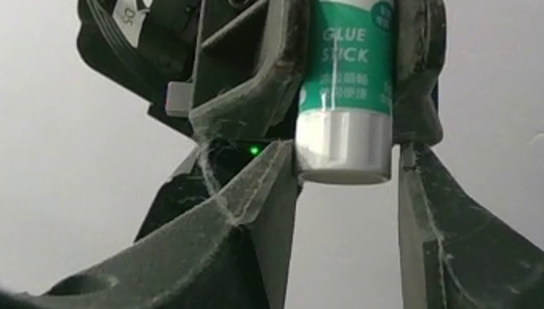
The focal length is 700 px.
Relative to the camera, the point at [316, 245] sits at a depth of 29.4 inches.
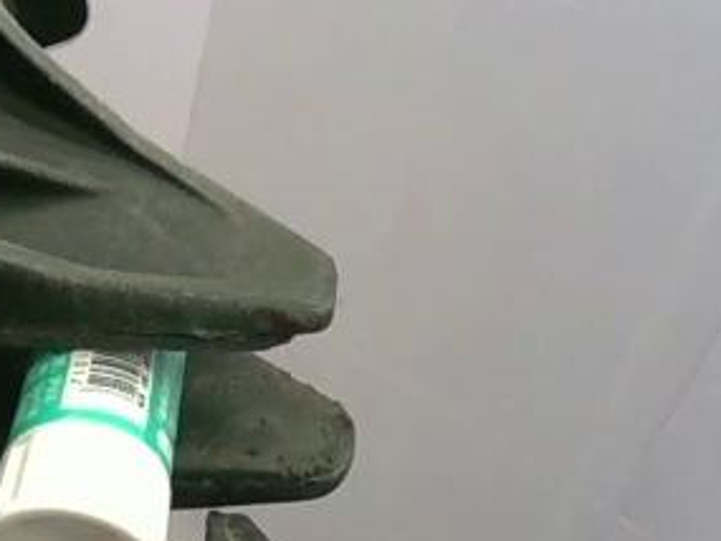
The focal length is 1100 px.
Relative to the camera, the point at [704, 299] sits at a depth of 25.5 inches.
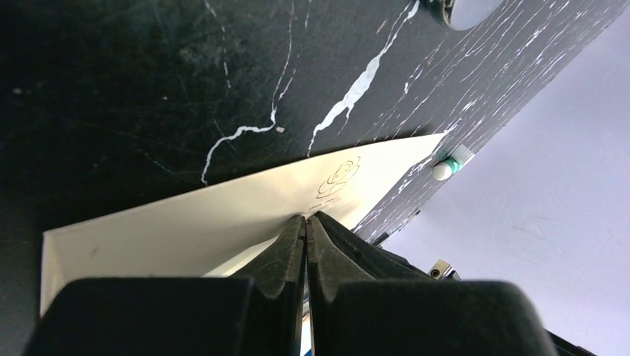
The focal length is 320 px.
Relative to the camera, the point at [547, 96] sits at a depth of 25.9 inches.
